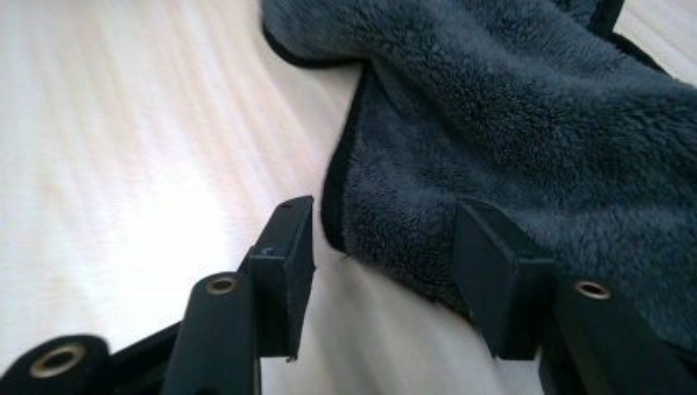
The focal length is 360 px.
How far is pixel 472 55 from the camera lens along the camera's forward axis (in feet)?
0.398

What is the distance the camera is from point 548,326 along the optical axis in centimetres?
6.8

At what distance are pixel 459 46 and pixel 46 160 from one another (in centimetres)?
16.4

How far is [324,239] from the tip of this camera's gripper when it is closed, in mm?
19

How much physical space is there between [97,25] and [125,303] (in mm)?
147

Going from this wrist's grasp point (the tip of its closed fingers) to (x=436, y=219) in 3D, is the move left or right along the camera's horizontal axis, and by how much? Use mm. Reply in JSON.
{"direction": "right", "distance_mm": 18}

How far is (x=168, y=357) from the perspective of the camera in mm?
64

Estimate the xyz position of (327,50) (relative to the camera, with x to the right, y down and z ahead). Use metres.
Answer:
(-0.009, -0.066, 0.161)

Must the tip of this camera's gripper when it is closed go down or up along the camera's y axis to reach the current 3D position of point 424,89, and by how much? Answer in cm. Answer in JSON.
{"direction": "up", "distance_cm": 4.6}

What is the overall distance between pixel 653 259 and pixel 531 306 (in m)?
0.049

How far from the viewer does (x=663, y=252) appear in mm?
91

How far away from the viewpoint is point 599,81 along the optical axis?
108 millimetres

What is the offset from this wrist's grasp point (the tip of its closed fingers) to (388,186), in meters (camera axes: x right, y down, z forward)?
(0.005, -0.010, 0.010)

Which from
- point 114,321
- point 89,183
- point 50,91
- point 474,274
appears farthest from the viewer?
point 50,91

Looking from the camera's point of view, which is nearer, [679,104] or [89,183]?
[679,104]

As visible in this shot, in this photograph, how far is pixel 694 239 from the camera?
0.089 metres

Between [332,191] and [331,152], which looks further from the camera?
[331,152]

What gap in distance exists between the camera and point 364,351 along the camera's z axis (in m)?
0.113

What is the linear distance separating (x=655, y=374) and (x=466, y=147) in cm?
9.2

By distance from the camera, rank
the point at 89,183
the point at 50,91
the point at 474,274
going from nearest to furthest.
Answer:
the point at 474,274 → the point at 89,183 → the point at 50,91

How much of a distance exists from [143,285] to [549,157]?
0.137 meters

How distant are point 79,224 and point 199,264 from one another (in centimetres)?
4.8

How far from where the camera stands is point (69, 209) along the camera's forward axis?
0.132 m

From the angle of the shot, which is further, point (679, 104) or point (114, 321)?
point (114, 321)

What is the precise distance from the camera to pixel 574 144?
0.101 metres

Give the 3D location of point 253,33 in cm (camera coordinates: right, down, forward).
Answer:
(-4.8, -8.3, 18.1)

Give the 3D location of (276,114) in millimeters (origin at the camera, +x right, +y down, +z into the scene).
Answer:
(-31, -36, 157)
